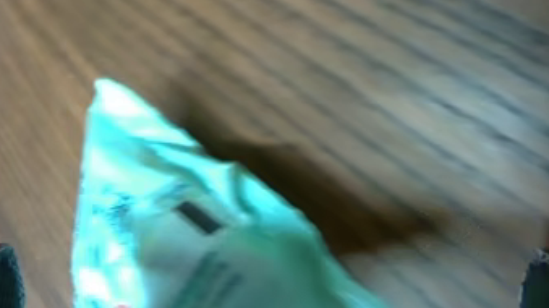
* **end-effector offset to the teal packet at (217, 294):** 1 cm to the left, 1 cm down and 0 cm forward
